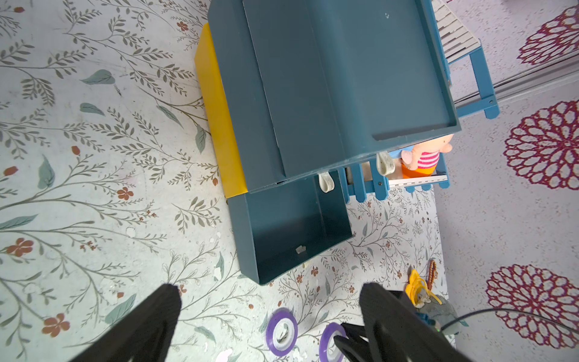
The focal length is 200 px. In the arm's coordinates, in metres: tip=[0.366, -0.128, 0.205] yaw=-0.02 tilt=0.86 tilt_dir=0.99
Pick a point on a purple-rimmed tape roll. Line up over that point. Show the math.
Purple-rimmed tape roll: at (282, 318)
Spot straight below the gripper: (193, 253)
Error right in the image ≈ 0.134 m
Error up in the image ≈ -0.096 m
Image right, in the arm's axes = (cos(yaw), sin(yaw)) = (cos(-0.02), sin(-0.02)) = (1.000, -0.020)
Image up, in the arm's axes = (-sin(yaw), cos(yaw)) = (0.020, 1.000)
Move = error right × image right + error up × image up = 0.134 × (1.000, -0.020) + (-0.096) × (0.020, 1.000) = (0.132, -0.099) m
New position = tip + move = (0.366, -0.128) + (0.132, -0.099) = (0.498, -0.227) m
Distance to move = √(0.132² + (-0.099)²) = 0.165 m
Lined up before the move (within 0.02 m)? 0.165 ≥ 0.02, so no
